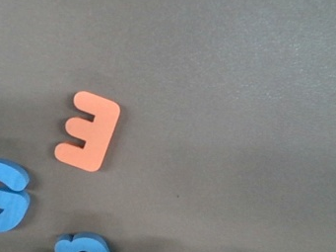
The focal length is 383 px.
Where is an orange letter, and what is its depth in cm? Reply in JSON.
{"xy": [89, 130], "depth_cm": 16.1}
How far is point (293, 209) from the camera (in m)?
0.17
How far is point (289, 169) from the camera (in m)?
0.17
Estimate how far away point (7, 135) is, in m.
0.17
